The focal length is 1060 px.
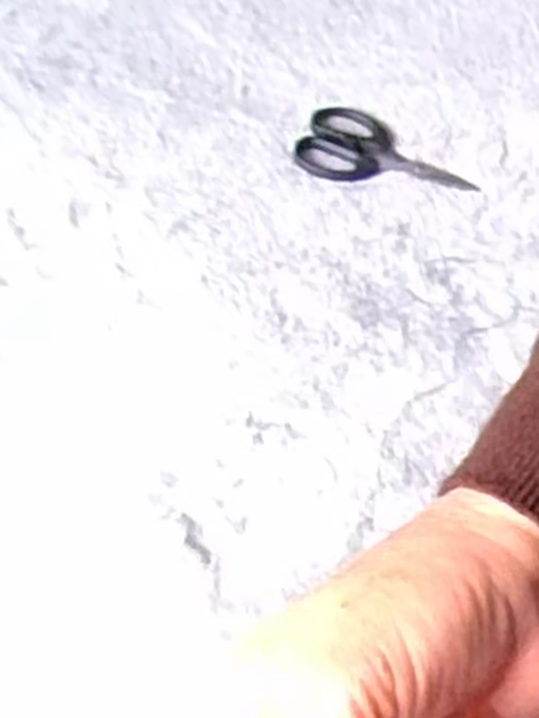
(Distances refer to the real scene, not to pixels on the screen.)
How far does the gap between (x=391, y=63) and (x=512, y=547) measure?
1.763 feet

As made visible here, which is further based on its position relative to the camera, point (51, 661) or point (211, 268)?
point (211, 268)

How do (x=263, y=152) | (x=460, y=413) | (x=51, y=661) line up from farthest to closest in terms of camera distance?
(x=263, y=152), (x=460, y=413), (x=51, y=661)

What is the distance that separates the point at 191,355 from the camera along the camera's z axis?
57.9 cm

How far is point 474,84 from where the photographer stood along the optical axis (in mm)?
714

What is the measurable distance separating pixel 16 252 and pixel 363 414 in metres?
0.225

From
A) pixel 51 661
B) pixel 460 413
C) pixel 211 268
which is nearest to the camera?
pixel 51 661

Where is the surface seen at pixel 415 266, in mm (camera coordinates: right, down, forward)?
(87, -55, 626)

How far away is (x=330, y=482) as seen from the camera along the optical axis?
53.2 centimetres

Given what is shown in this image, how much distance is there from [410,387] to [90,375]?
16.9 centimetres

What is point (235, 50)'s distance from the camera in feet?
2.477

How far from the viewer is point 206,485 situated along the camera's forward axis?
53.4cm

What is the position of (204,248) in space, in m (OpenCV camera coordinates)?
(-0.036, -0.064, 0.631)

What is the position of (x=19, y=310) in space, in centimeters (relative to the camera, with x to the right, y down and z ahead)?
(-13.5, -2.7, 60.8)

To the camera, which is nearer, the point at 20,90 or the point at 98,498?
the point at 98,498

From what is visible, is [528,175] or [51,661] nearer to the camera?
[51,661]

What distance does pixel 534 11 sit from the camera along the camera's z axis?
743 millimetres

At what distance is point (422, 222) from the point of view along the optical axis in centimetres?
64.7

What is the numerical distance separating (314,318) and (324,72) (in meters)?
0.223

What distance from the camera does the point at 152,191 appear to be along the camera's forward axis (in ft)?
2.171

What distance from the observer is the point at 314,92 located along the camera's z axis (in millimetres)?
726

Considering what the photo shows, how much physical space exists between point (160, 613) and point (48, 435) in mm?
114

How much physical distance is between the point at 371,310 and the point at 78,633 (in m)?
0.236
